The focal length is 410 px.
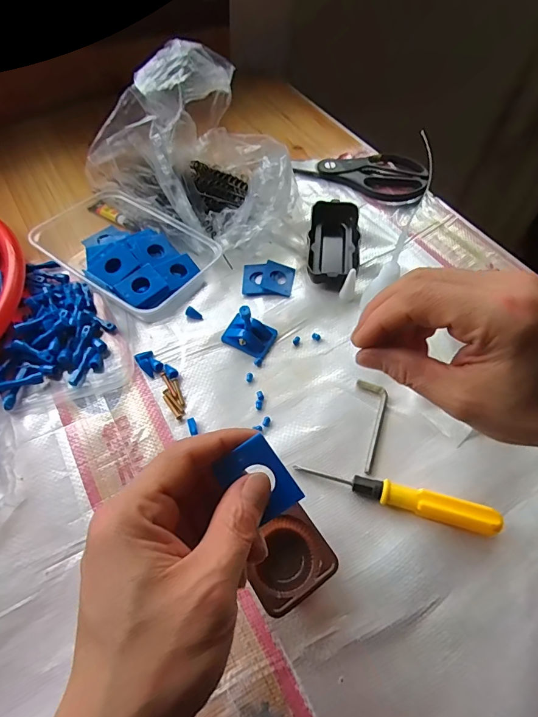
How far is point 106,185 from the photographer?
1.514ft

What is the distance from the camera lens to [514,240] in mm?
1482

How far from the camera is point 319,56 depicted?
1422 millimetres

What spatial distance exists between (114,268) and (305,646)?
35.2 centimetres

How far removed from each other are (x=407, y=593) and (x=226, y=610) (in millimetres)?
163

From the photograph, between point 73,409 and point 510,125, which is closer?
point 73,409

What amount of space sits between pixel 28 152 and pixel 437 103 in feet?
4.259

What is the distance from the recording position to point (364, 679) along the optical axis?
24.5 cm

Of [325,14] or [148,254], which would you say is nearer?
[148,254]

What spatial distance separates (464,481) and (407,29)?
4.849 feet

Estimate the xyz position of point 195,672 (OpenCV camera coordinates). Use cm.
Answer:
(-2.7, 11.5, 14.9)

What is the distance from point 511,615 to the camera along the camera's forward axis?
0.858 ft

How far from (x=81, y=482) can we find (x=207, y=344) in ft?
0.504

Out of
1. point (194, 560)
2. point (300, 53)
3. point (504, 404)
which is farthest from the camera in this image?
point (300, 53)

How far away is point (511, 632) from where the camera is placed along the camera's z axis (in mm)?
256

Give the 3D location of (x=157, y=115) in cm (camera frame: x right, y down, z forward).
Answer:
(-11.2, -24.2, 40.7)

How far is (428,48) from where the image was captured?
1250mm

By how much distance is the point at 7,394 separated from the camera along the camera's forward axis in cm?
34.3

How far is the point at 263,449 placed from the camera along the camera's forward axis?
0.207 m

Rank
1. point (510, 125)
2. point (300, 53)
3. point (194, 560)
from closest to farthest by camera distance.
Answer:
point (194, 560) < point (510, 125) < point (300, 53)

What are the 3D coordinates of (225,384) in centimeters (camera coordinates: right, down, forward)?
(-3.8, 2.3, 35.8)

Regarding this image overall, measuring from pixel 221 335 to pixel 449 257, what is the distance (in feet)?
0.863

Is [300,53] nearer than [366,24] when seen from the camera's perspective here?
No
